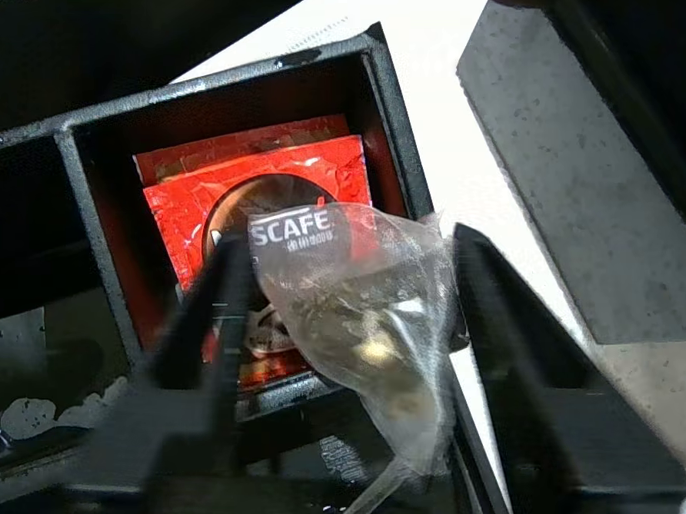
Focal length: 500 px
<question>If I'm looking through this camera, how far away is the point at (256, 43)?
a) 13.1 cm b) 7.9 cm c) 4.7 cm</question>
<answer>a</answer>
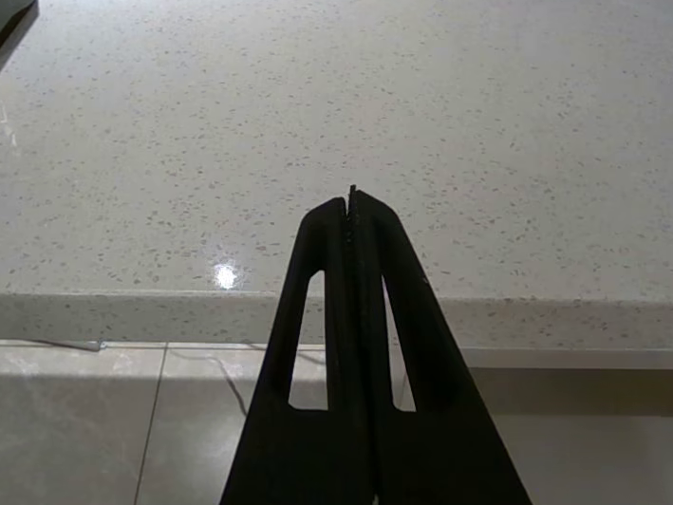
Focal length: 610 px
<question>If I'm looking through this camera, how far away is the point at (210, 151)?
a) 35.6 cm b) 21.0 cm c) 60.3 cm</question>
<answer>a</answer>
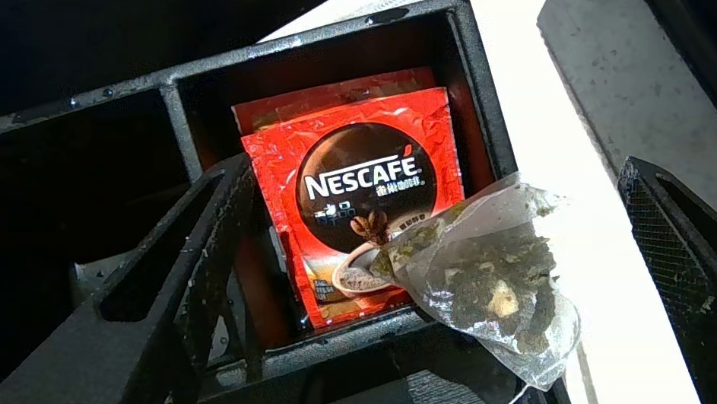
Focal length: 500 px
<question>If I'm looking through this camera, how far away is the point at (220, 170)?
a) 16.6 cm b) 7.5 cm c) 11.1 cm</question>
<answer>c</answer>
